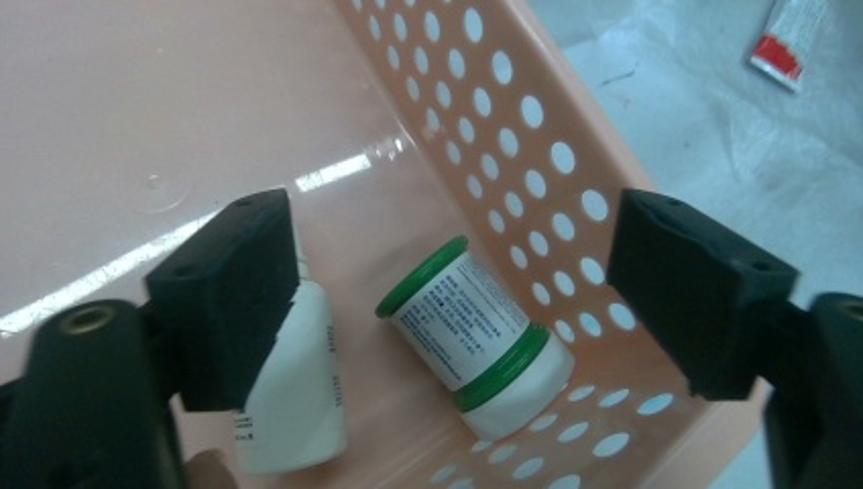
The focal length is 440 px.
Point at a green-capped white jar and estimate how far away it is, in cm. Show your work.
Location: (479, 339)
Endpoints: (415, 268), (541, 412)
Apparent span = √((541 − 415)² + (412 − 268)²) = 191 px
Real span ≈ 5.5 cm
Depth = focal length × real span ÷ apparent span = 440 × 5.5 ÷ 191 = 12.7 cm
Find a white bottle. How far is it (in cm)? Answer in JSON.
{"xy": [296, 400], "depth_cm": 12.3}
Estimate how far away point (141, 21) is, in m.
0.176
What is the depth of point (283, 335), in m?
0.127
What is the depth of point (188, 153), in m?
0.165
